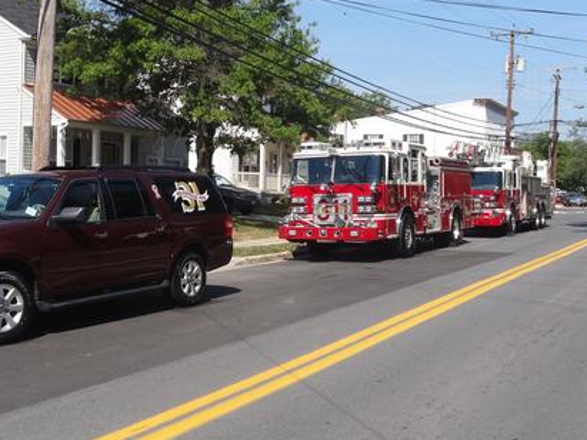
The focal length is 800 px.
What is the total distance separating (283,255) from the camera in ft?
63.8

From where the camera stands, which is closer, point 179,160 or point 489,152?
point 489,152

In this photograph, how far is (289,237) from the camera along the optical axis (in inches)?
735

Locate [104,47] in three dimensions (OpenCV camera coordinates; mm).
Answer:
(-5793, -5292, 24092)

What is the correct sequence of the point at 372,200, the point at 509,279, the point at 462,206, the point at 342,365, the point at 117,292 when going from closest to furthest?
1. the point at 342,365
2. the point at 117,292
3. the point at 509,279
4. the point at 372,200
5. the point at 462,206

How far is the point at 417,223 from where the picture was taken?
787 inches

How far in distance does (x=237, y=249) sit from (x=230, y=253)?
765 cm

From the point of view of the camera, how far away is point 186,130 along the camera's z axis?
93.0 feet

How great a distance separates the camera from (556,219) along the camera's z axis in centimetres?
4558

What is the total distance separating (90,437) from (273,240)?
58.4 feet

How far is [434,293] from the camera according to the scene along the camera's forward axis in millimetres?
12678

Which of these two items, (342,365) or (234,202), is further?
(234,202)

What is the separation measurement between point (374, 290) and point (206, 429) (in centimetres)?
779

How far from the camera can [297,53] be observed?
25783 millimetres

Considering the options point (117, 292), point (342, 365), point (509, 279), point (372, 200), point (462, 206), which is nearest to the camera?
point (342, 365)

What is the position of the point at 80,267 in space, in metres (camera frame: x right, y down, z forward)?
(-2.45, 0.55, 9.10)

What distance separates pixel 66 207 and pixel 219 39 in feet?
50.7

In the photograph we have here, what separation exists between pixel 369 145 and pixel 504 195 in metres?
10.9

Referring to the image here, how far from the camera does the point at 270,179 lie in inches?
1872

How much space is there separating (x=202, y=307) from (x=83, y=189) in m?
2.49

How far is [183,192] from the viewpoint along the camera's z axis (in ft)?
36.5

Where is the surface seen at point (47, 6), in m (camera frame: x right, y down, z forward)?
(-4.29, -3.73, 13.62)

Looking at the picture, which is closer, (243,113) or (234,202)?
(243,113)
